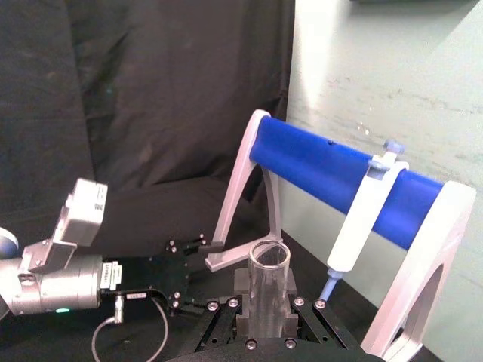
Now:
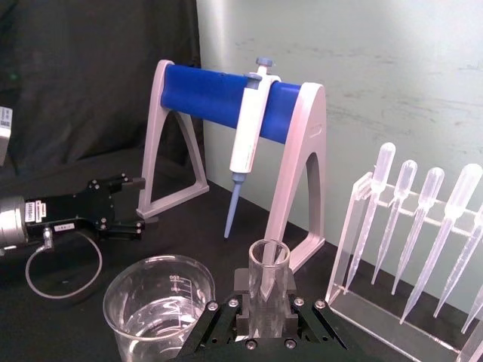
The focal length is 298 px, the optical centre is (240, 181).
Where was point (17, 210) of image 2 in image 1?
[95, 273]
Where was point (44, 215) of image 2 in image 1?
[119, 281]
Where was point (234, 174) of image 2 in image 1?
[331, 270]
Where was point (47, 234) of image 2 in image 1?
[118, 303]
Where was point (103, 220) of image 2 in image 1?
[176, 295]
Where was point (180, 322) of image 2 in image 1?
out of view
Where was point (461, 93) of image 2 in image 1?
out of view
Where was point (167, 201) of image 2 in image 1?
[238, 253]
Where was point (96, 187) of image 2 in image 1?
[173, 250]
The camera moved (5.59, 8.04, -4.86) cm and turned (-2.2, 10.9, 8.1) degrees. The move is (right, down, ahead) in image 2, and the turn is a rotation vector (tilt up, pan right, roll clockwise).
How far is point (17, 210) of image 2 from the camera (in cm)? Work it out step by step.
In image 1: (95, 273)
Lens distortion: small
With the camera's turn undone = (95, 273) rotated by (2.2, -10.9, -8.1) degrees = (36, 296)
Disparity in y = 296 - 210 = 86 px
Pixels from centre = 296 - 181 = 115 px
Depth = (focal length · move down - pixels from centre · move ahead) / disparity = (298 · 8.04 - 115 · (-4.86)) / 86 = (2395.92 - (-558.9)) / 86 = 2954.82 / 86 = 34.4 cm
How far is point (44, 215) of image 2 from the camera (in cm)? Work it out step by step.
In image 1: (119, 281)
Lens distortion: small
With the camera's turn undone = (119, 281) rotated by (2.2, -10.9, -8.1) degrees = (66, 299)
Disparity in y = 299 - 215 = 84 px
Pixels from centre = 299 - 181 = 118 px
Depth = (focal length · move down - pixels from centre · move ahead) / disparity = (298 · 8.04 - 118 · (-4.86)) / 84 = (2395.92 - (-573.48)) / 84 = 2969.4 / 84 = 35.4 cm
